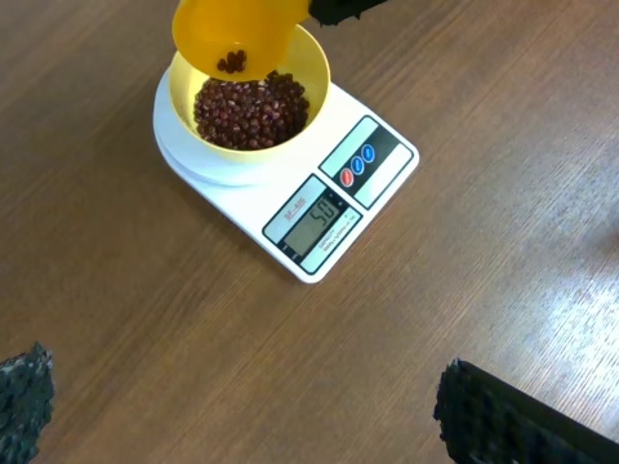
[request] Operator check: the yellow scoop at column 221, row 26 left or right of TCP? Tell me briefly.
[reply] Left.
[request] How far must I push the gripper forward so the fingertips line up with the yellow scoop at column 221, row 26? Use cm. Tell me briefly.
[reply] 20.2 cm more.
[request] For alignment with the yellow scoop at column 221, row 26, how much vertical motion in the tool frame does the gripper need? Use cm. Tell me briefly.
[reply] Approximately 7.3 cm up.
[request] In the approach direction, what's the distance between the fingertips and the pale yellow bowl at column 307, row 63? Use cm. Tell me briefly.
[reply] 28.6 cm or so.
[request] Tell me whether the white scale at column 304, row 200 is left or right of the end effector. Tell me briefly.
[reply] The white scale at column 304, row 200? right.
[request] Is moving up or moving down in the wrist cam view what aims the gripper at the pale yellow bowl at column 307, row 63? Answer in a sentence.
[reply] Go up to aim at the pale yellow bowl at column 307, row 63.
